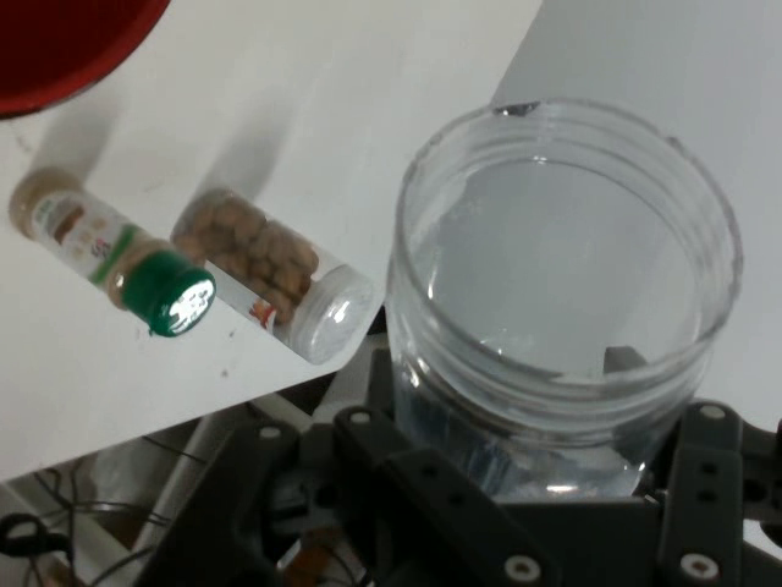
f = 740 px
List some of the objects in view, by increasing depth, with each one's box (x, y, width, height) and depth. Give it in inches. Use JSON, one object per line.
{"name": "red bowl", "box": [0, 0, 169, 117], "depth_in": 10.8}
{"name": "green lid spice bottle", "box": [10, 169, 205, 169], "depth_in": 13.1}

